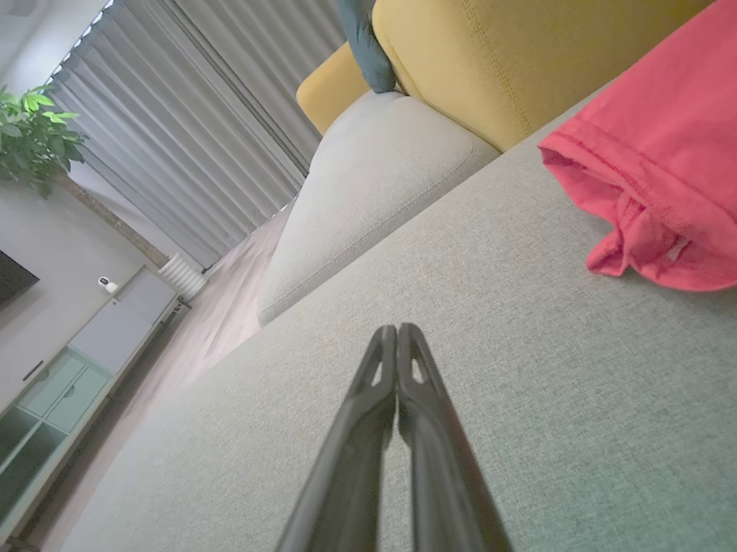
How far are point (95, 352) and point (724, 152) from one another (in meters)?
2.896

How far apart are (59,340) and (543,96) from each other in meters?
3.144

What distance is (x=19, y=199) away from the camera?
2943 millimetres

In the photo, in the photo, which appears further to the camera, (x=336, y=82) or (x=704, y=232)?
(x=336, y=82)

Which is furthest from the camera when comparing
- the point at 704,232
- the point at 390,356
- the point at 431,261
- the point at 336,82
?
the point at 336,82

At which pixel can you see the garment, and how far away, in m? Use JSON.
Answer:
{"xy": [731, 145], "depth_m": 0.143}

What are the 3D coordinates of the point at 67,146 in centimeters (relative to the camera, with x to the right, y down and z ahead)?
(-224.3, -96.1, 297.4)

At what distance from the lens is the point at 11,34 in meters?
3.142

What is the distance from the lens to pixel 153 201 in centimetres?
397.8

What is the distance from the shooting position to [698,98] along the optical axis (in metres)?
0.164

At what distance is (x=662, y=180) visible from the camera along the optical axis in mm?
162

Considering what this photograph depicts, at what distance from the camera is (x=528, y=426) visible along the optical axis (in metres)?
0.172

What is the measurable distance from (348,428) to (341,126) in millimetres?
2118

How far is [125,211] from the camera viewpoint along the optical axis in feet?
12.549

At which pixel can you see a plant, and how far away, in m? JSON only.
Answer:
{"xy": [24, 138], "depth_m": 2.841}

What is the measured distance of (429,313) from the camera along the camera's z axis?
0.906ft

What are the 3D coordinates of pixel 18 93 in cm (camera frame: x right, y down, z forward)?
(-308.6, -161.4, 350.1)

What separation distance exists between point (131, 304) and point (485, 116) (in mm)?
2895

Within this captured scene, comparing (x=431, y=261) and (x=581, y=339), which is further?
(x=431, y=261)
